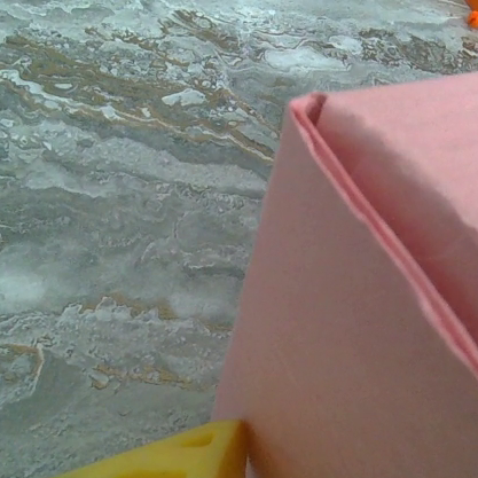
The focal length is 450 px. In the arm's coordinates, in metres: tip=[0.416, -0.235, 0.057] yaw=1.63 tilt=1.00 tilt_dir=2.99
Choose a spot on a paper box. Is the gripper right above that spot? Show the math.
Paper box: pixel (449, 331)
Spot straight below the gripper: (310, 445)
Error right in the image ≈ 0.000 m
Error up in the image ≈ 0.004 m
Image right, in the arm's axes = (cos(yaw), sin(yaw)) = (cos(1.63), sin(1.63)) = (-0.059, 0.998)
Image up, in the arm's axes = (-sin(yaw), cos(yaw)) = (-0.998, -0.059)
Move = error right * image right + error up * image up = 0.000 * (-0.059, 0.998) + 0.004 * (-0.998, -0.059) = (-0.004, 0.000) m
Target = tip + move = (0.416, -0.235) + (-0.004, 0.000) = (0.412, -0.235) m
Distance to move = sqrt((-0.004)^2 + 0.000^2) = 0.004 m
Lined up (within 0.02 m)? 0.004 < 0.02, so yes
